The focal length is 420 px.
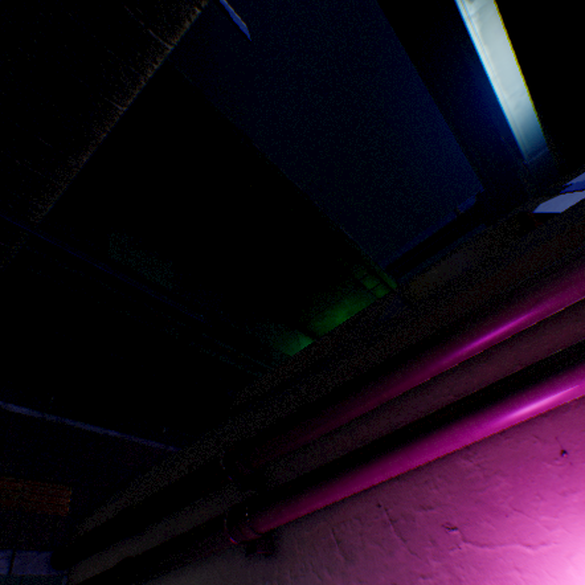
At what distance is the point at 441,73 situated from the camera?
26.1 meters

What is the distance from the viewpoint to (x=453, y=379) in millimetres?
2382

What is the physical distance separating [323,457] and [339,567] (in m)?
0.65

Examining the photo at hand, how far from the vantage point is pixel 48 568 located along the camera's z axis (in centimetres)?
395

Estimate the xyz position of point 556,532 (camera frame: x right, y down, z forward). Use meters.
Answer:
(1.15, 1.05, 1.72)

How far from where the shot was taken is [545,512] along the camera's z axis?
5.86 feet

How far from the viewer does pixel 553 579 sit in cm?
165

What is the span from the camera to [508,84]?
15.3 metres

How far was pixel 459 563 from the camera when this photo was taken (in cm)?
190

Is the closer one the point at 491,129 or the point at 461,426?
the point at 461,426

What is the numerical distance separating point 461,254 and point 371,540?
400cm

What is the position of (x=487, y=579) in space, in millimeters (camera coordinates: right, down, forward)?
(900, 1324, 1793)

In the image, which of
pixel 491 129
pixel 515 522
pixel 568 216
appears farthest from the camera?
pixel 491 129

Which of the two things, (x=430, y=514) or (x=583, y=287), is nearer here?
(x=583, y=287)

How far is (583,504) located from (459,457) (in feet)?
1.84

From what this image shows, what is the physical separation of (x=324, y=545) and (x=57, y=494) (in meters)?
3.53

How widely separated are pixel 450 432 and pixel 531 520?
53cm

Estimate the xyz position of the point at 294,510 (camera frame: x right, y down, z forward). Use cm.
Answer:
(1, 125, 227)

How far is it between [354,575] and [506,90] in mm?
17142

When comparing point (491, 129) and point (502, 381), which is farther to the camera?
point (491, 129)

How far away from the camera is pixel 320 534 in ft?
8.00

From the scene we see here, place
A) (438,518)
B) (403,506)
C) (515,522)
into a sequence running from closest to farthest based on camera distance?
(515,522), (438,518), (403,506)

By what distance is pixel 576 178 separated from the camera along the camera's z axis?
451 centimetres
